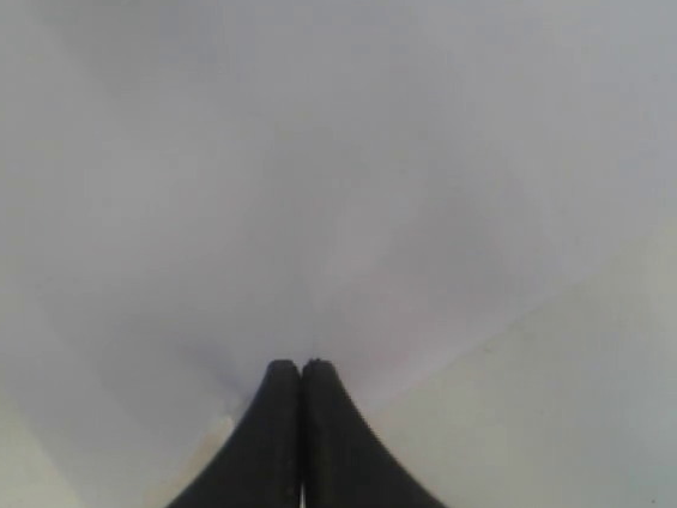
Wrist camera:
(1) How much farther forward along the tool axis is the paper at x=271, y=167 than the fingertips?
Solution: 2.5 cm
(2) Give the horizontal offset in the image from the fingertips to the paper at x=271, y=167.
Solution: left by 0.6 cm
(3) Vertically, in the gripper's view, how far is the paper at x=271, y=167 from the jaws' center line?
Solution: up by 4.3 cm
